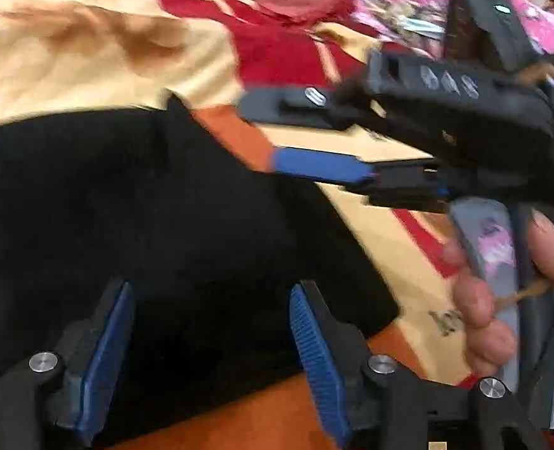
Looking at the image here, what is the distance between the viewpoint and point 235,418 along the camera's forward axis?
186mm

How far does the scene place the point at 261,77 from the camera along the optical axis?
0.41 meters

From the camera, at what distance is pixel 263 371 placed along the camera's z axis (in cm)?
20.0

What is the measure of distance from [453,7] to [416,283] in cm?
21.5

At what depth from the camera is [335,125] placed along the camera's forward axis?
160 mm

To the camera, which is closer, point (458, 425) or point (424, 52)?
point (458, 425)

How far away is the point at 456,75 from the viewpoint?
4.82 inches

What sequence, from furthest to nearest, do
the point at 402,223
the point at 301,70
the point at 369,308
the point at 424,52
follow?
the point at 424,52 → the point at 301,70 → the point at 402,223 → the point at 369,308

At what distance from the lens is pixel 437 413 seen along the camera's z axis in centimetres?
7.4

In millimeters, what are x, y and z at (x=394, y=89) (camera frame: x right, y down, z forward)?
(42, -46, 127)

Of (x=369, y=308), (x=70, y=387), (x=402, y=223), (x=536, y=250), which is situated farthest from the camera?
(x=402, y=223)

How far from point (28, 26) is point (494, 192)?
372 millimetres

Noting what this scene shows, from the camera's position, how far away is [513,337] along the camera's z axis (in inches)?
5.37

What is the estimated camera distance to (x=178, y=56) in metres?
0.35

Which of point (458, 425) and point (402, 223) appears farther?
point (402, 223)

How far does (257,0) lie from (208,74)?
0.64 m

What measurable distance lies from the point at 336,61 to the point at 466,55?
318 mm

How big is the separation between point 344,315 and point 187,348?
10.1 centimetres

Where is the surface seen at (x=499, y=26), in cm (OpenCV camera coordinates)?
(10.9, -8.8, 14.3)

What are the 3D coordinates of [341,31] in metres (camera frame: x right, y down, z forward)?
(0.168, -0.454, 0.841)

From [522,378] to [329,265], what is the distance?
5.75 inches

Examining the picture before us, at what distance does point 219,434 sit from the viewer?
0.18 metres

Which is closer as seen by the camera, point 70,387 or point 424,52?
point 70,387
